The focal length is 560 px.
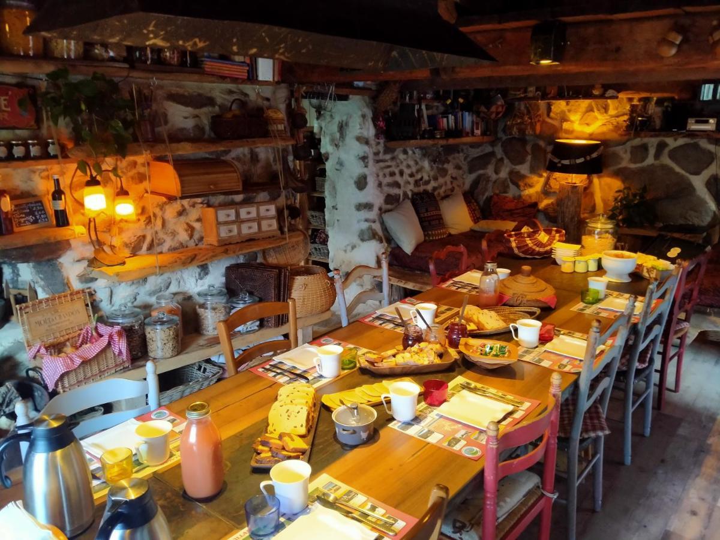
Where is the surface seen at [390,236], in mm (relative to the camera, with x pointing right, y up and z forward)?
(279, 301, 5070)

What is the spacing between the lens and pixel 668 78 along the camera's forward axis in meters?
3.52

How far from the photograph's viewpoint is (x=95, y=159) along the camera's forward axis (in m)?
2.73

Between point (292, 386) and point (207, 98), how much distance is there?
2189 mm

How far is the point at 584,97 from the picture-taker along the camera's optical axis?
16.2 feet

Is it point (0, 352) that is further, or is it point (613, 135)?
point (613, 135)

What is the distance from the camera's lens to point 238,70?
3227 mm

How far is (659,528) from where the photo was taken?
250 centimetres

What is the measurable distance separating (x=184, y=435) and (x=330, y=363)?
73cm

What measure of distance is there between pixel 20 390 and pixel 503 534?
233 cm

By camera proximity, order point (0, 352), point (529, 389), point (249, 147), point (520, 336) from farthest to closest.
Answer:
point (249, 147) → point (0, 352) → point (520, 336) → point (529, 389)

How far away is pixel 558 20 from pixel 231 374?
94.9 inches

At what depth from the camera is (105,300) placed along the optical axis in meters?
3.16

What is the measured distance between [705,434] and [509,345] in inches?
73.2

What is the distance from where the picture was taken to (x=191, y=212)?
344 centimetres

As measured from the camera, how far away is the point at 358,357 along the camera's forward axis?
219 centimetres

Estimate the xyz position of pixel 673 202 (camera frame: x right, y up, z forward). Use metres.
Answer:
(2.80, 0.60, 5.02)

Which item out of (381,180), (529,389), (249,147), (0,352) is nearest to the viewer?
(529,389)

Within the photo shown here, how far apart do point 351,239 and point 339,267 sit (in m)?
0.33

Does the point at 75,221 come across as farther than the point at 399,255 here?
No

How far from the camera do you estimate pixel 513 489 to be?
6.28 ft

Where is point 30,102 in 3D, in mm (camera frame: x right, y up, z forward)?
(-1518, 774, 2590)

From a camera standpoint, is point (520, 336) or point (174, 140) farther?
point (174, 140)
